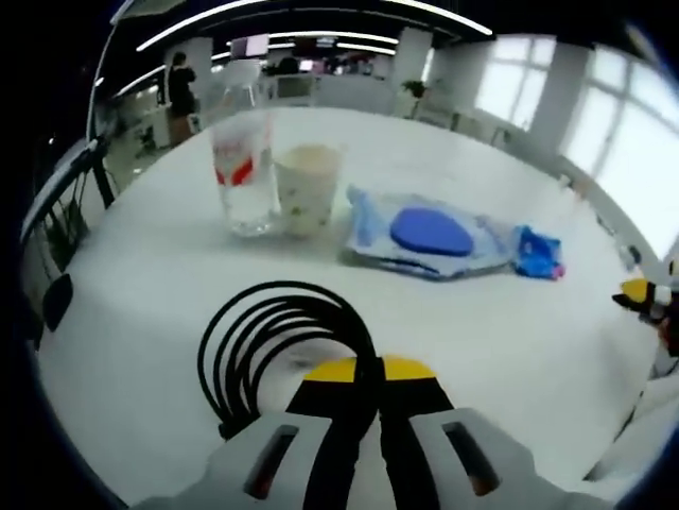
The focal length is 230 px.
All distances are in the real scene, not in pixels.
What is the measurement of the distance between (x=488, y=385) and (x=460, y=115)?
333.1cm

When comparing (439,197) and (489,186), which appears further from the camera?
(489,186)

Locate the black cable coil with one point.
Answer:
[278,345]

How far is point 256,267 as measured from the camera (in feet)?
0.656

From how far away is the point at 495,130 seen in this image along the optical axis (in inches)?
96.81

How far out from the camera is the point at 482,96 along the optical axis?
9.016 ft

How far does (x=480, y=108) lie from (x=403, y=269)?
4256 millimetres

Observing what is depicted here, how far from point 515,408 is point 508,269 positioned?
184mm

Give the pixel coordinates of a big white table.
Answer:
(159, 266)

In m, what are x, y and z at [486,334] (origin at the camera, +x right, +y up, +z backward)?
(0.121, -0.070, -0.187)

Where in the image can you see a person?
(179,85)

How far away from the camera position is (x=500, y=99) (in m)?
2.352

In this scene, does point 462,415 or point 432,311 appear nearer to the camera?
point 462,415

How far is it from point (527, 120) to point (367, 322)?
340.1cm

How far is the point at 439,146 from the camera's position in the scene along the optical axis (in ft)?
1.993

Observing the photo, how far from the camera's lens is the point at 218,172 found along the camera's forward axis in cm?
16.6

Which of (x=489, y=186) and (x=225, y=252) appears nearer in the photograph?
(x=225, y=252)

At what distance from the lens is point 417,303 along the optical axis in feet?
0.662

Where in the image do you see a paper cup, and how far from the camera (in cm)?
(308, 187), 18.4 cm

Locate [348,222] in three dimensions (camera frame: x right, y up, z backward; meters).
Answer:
(-0.016, 0.047, -0.266)

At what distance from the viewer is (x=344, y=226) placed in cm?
25.9
